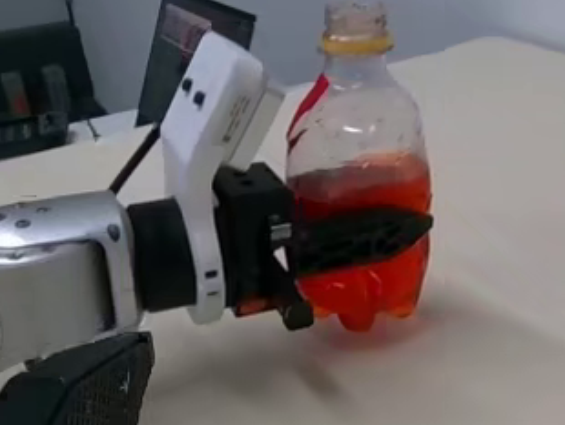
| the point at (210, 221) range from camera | 29cm. |
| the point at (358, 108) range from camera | 32cm. |
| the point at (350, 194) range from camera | 32cm. |
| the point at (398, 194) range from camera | 32cm. |
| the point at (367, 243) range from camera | 32cm. |
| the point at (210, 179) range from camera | 28cm. |
